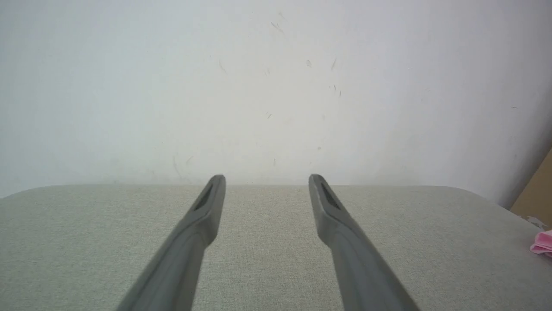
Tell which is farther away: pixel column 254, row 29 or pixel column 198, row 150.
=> Pixel column 198, row 150.
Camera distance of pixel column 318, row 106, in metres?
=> Roughly 0.549 meters.
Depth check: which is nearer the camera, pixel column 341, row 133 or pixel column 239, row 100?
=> Pixel column 239, row 100.
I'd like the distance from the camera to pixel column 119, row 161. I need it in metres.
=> Roughly 0.531 meters.
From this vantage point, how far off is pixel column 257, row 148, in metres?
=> Roughly 0.573 meters.
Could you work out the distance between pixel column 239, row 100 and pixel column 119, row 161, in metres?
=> Roughly 0.344 meters.
